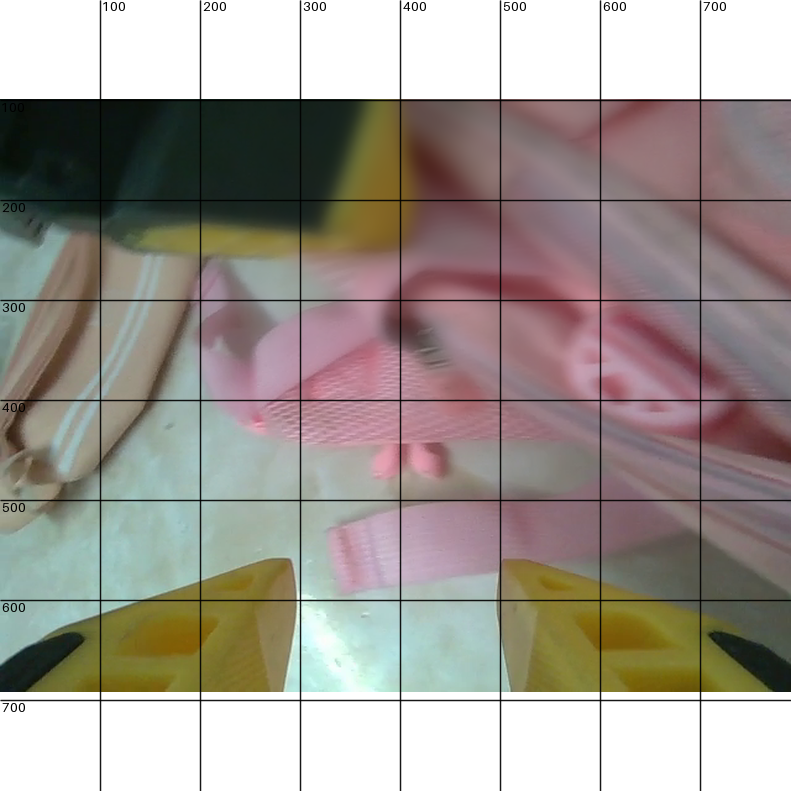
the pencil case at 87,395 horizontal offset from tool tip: Left by 17 cm
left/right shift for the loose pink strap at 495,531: Right by 3 cm
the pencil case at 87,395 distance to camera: 27 cm
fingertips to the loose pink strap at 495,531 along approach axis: 7 cm
